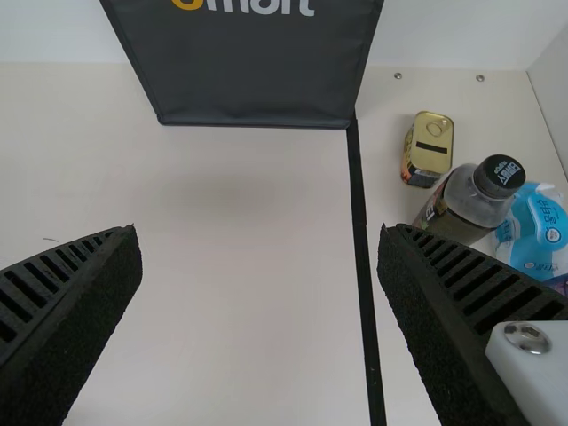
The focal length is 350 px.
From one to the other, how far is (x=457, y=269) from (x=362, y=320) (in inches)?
14.20

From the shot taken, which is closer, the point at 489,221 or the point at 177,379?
the point at 489,221

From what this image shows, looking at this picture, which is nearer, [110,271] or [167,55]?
[110,271]

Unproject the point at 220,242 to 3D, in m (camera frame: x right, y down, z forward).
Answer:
(-0.085, 0.040, 0.463)

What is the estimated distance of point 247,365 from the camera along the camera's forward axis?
15.75 inches

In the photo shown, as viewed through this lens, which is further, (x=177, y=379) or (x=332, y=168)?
(x=332, y=168)

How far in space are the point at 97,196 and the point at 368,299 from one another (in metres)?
0.397

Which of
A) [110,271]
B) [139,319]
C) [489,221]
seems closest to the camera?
[110,271]

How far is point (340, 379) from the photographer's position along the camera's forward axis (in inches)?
15.56

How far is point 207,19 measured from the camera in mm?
383

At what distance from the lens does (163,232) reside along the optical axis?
469 millimetres

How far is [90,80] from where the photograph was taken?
58.3 centimetres

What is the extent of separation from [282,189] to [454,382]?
43.9cm

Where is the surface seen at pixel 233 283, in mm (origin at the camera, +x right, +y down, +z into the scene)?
(-64, 90, 441)

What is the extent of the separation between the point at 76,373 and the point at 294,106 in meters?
0.477

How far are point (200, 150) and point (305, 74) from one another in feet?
0.629

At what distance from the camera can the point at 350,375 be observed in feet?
1.303

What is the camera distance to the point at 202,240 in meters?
0.464

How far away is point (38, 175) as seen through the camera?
1.653ft

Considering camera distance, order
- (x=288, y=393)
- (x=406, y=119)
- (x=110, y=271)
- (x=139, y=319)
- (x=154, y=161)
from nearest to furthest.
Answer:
1. (x=110, y=271)
2. (x=288, y=393)
3. (x=139, y=319)
4. (x=154, y=161)
5. (x=406, y=119)

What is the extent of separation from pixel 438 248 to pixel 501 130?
1.853 ft

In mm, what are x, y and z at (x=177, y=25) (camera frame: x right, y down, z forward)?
(-121, -212, 390)

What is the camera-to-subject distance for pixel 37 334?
2.67 inches
